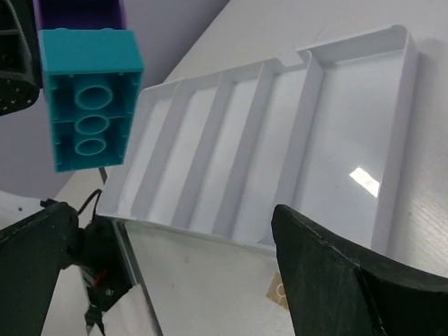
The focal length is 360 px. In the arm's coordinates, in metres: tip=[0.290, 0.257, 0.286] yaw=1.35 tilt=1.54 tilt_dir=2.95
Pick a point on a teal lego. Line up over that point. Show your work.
Teal lego: at (88, 112)
Spot straight below the gripper: (381, 327)
Error right in the picture: about 0.004 m
Error up in the picture: about 0.017 m
Picture right, in the arm's axes = (cos(yaw), sin(yaw)) = (cos(1.35), sin(1.35)) = (0.219, 0.976)
Picture up, in the arm's axes = (-sin(yaw), cos(yaw)) = (-0.976, 0.219)
Move = error right * picture right + error up * picture up = 0.004 * (0.219, 0.976) + 0.017 * (-0.976, 0.219) = (-0.016, 0.008) m
New position = tip + move = (0.290, 0.257) + (-0.016, 0.008) = (0.274, 0.265) m
Distance to move = sqrt((-0.016)^2 + 0.008^2) = 0.018 m
Already lined up (within 0.02 m)? 0.018 < 0.02, so yes
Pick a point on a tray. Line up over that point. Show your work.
Tray: at (397, 123)
Spot straight below the gripper: (381, 327)
Error right in the picture: about 0.081 m
Error up in the picture: about 0.174 m
Picture right, in the arm's axes = (cos(yaw), sin(yaw)) = (cos(1.35), sin(1.35)) = (0.219, 0.976)
Picture up, in the arm's axes = (-sin(yaw), cos(yaw)) = (-0.976, 0.219)
Move = error right * picture right + error up * picture up = 0.081 * (0.219, 0.976) + 0.174 * (-0.976, 0.219) = (-0.152, 0.117) m
New position = tip + move = (0.290, 0.257) + (-0.152, 0.117) = (0.138, 0.374) m
Distance to move = sqrt((-0.152)^2 + 0.117^2) = 0.192 m
Already lined up (within 0.02 m)? 0.192 >= 0.02, so no
